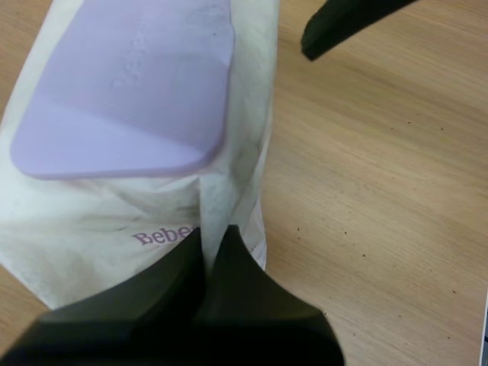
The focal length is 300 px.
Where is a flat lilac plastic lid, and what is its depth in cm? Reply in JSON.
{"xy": [130, 85], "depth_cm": 10.6}
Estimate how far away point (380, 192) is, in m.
0.188
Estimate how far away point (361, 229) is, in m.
0.175
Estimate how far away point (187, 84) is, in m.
0.107
